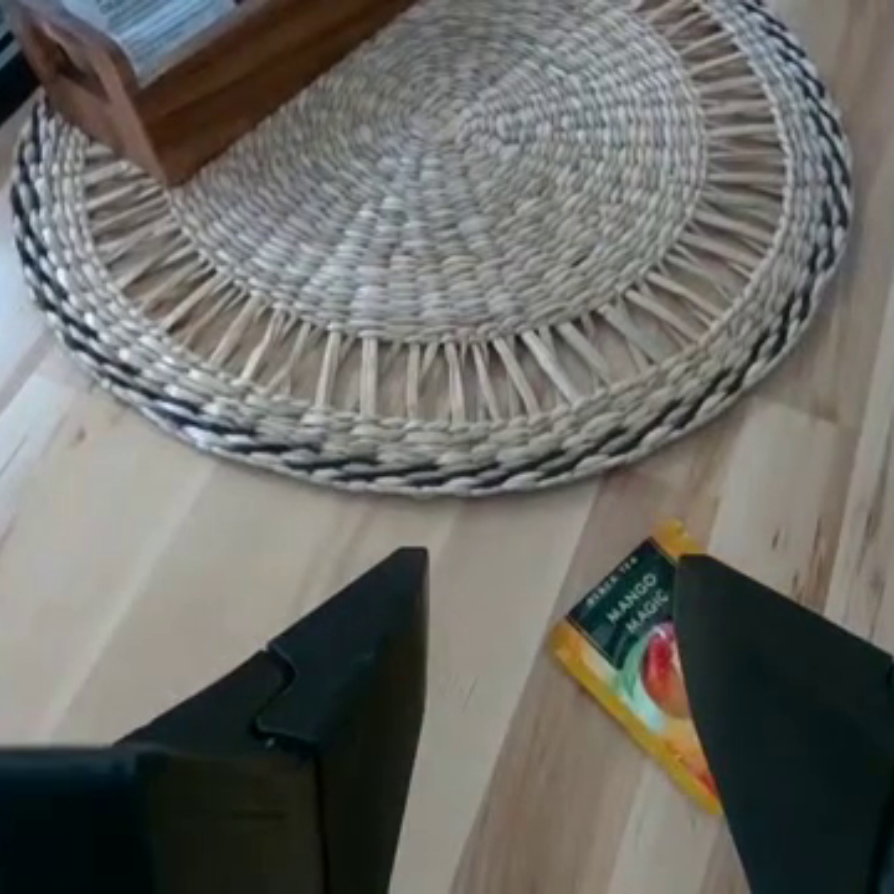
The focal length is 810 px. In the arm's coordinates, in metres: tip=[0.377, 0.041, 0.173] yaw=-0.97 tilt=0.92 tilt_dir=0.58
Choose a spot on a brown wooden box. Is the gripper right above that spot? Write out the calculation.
Brown wooden box: at (167, 122)
Spot straight below the gripper: (512, 800)
Error right in the picture ~ -0.144 m
Error up in the picture ~ 0.252 m
Picture right, in the arm's axes = (cos(yaw), sin(yaw)) = (cos(-0.97), sin(-0.97)) = (0.565, -0.825)
Picture up, in the arm's axes = (-sin(yaw), cos(yaw)) = (0.825, 0.565)
Move = error right * picture right + error up * picture up = -0.144 * (0.565, -0.825) + 0.252 * (0.825, 0.565) = (0.127, 0.261) m
Goal = tip + move = (0.377, 0.041) + (0.127, 0.261) = (0.504, 0.302) m
Distance to move = sqrt(0.127**2 + 0.261**2) = 0.290 m
Lined up (within 0.02 m)? 0.290 >= 0.02, so no
